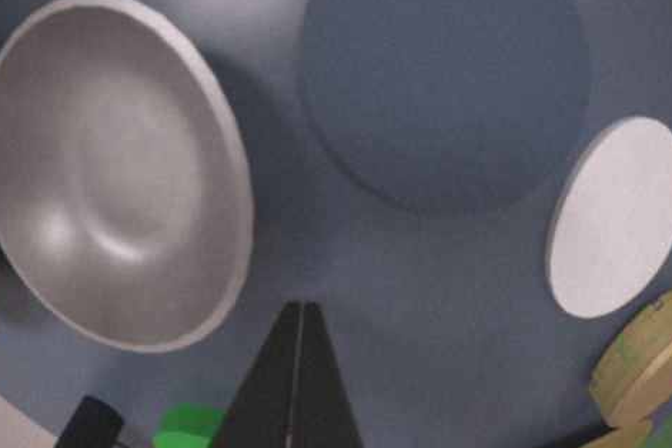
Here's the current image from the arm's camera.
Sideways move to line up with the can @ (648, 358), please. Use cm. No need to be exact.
16 right
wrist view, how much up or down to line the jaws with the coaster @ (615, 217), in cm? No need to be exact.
3 up
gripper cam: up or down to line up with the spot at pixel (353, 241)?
up
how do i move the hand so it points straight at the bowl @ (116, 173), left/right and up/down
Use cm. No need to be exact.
6 left, 4 up
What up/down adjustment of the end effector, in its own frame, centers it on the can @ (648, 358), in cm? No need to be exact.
3 down
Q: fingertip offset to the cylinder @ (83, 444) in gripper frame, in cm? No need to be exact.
14 left, 11 down, 2 back
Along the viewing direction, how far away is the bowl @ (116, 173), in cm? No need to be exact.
9
